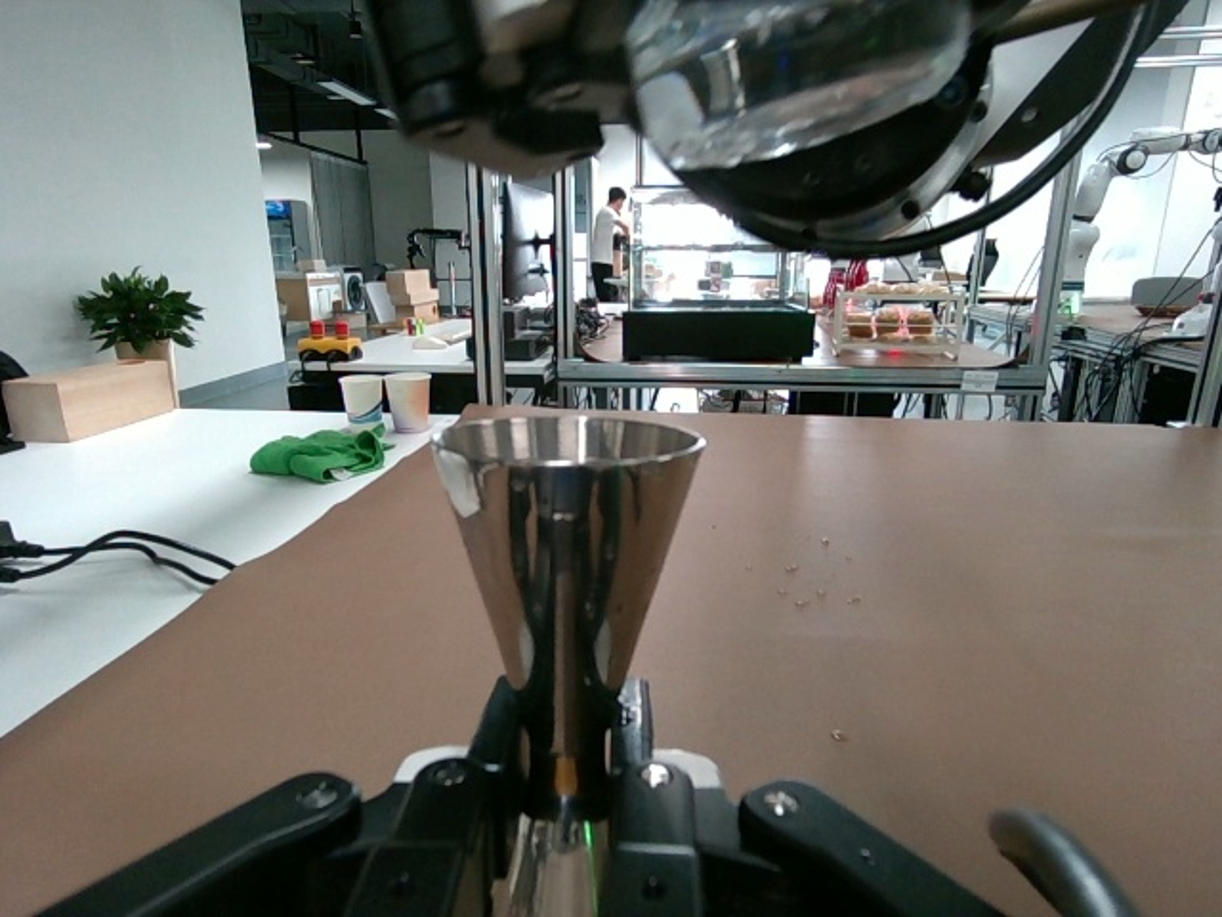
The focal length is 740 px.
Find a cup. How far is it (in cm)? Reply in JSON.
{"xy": [405, 386], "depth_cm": 115.7}
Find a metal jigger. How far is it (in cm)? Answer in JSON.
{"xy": [566, 501], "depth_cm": 10.6}
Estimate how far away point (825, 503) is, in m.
0.814
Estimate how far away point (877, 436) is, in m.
1.107
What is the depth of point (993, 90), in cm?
24.3
